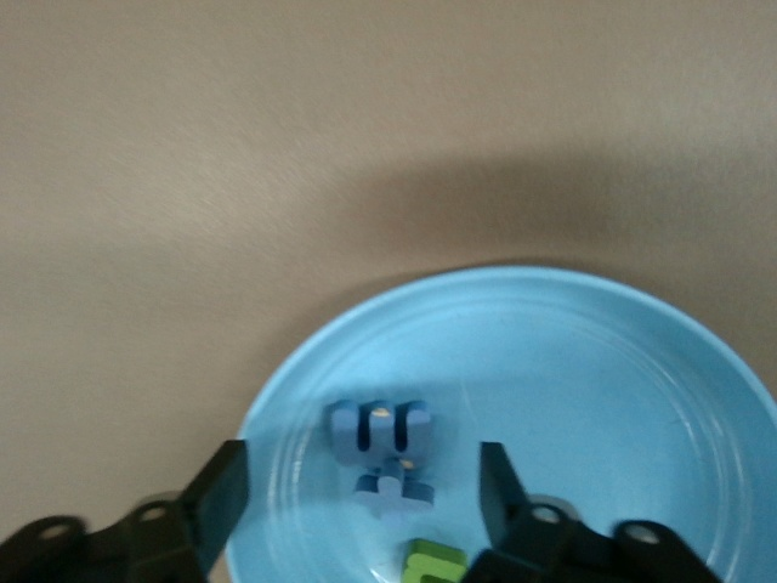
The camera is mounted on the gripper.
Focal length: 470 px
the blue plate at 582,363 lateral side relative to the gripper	right
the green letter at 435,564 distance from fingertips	2.1 inches
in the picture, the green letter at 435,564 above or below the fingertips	below
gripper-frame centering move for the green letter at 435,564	1.1 inches right, 1.7 inches down
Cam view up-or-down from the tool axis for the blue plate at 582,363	up
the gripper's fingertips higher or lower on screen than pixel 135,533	higher
